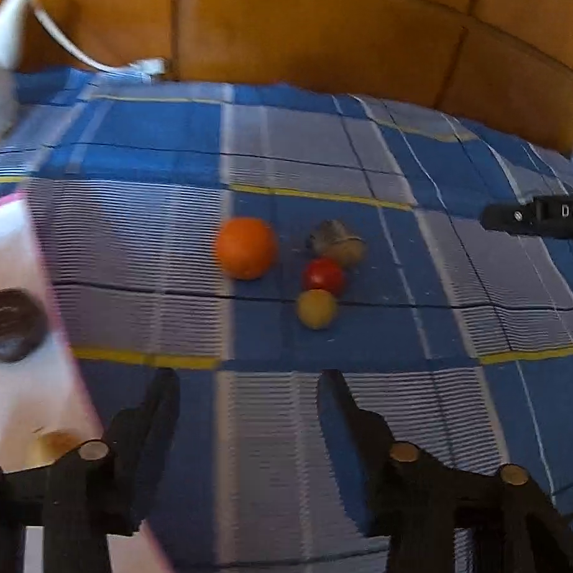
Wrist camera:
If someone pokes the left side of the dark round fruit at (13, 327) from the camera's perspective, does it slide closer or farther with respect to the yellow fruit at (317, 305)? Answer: closer
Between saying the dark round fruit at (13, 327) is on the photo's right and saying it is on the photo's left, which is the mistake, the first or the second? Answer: the first
